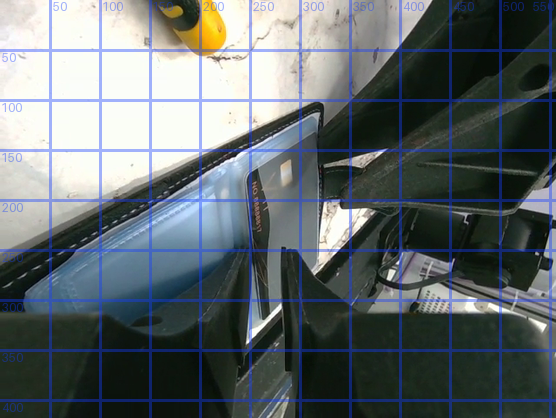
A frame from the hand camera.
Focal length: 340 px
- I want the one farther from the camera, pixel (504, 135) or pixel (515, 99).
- pixel (504, 135)
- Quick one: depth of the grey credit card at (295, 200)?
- approx. 6.6 inches
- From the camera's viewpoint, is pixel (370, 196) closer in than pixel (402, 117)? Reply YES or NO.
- YES
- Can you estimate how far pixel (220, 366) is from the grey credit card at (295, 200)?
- approx. 3.8 inches
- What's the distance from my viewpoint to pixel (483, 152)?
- approx. 5.7 inches
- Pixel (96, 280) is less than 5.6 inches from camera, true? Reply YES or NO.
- YES
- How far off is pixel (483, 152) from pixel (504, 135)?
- approx. 0.4 inches
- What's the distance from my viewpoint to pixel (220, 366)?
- approx. 3.4 inches
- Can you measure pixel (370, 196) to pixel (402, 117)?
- approx. 2.1 inches
